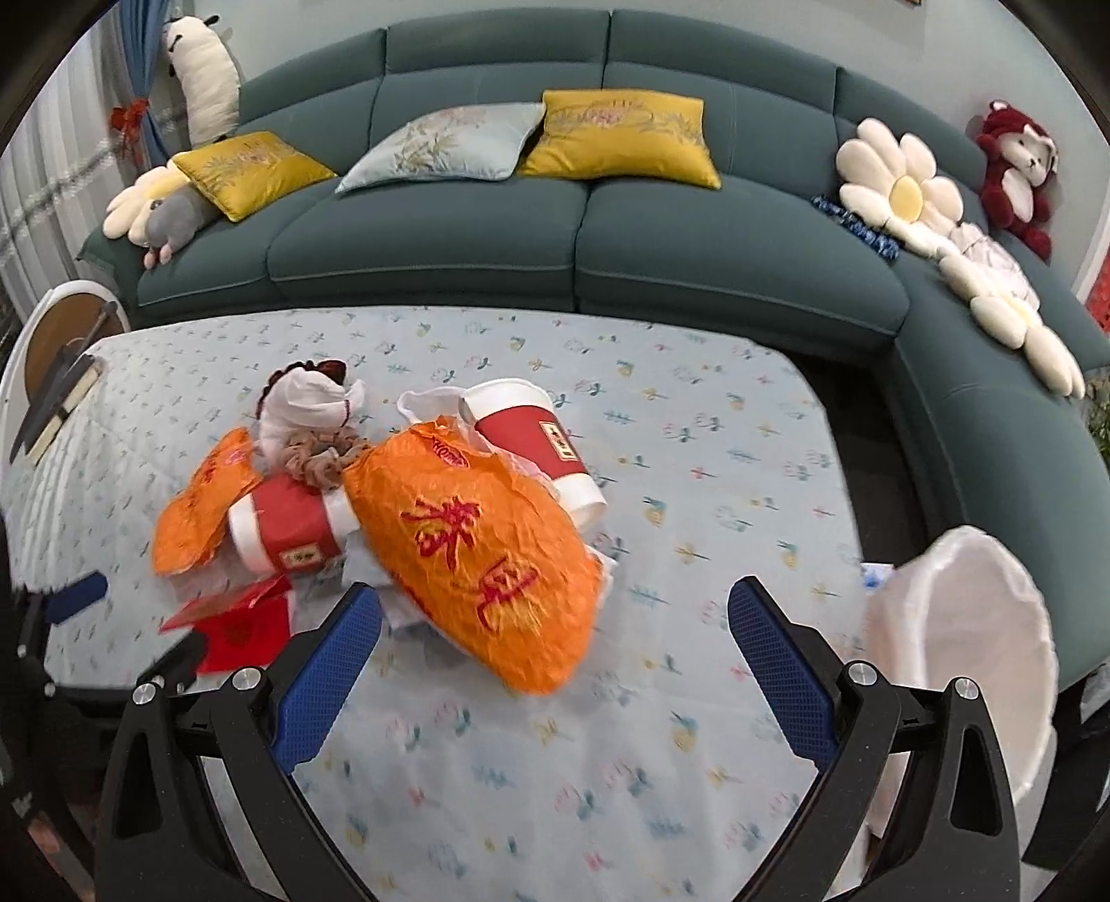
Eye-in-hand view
**Question:** How much jaw opening does the orange bag at <468, 533> require, in centimetres? Leave out the unit.
**Answer:** 8

**Question:** What depth does the camera see the orange bag at <468, 533> at, in centimetres? Leave out the unit.
**Answer:** 19

